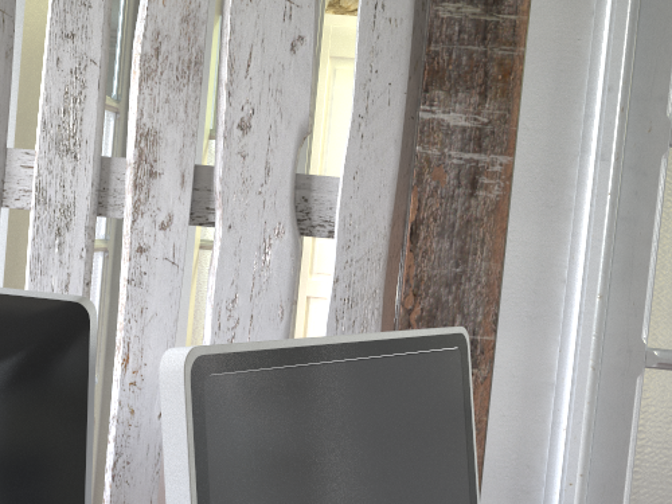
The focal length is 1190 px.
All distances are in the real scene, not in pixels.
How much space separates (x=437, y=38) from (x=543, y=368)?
0.64 metres

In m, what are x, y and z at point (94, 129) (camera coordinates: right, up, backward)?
(-0.47, 0.24, -2.31)

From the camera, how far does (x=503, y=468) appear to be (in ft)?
7.23

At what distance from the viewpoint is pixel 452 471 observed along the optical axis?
3.86 feet

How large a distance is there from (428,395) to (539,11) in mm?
1218

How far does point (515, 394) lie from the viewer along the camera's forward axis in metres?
2.20

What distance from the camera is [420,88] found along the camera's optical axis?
89.1 inches

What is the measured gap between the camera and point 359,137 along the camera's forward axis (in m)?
2.26

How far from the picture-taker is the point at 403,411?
110 cm

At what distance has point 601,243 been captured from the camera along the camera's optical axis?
2.15m

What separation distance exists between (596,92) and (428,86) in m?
0.30

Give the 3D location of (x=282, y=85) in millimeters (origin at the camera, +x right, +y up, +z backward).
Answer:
(-102, 317, -2273)

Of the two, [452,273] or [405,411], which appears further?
[452,273]

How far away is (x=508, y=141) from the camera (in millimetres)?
2193

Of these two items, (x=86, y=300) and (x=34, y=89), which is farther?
(x=34, y=89)

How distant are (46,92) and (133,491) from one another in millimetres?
800

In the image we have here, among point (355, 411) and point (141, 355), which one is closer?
point (355, 411)

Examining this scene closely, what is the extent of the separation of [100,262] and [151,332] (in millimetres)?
1412

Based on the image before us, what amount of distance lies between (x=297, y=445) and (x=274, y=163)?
1.38m

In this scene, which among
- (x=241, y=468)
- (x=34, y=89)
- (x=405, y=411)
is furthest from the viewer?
(x=34, y=89)

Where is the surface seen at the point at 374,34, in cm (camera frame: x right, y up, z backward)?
(7, 41, -226)

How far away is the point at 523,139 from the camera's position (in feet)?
7.18

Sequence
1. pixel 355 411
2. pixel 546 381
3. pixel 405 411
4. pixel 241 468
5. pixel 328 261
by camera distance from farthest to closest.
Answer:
1. pixel 328 261
2. pixel 546 381
3. pixel 405 411
4. pixel 355 411
5. pixel 241 468
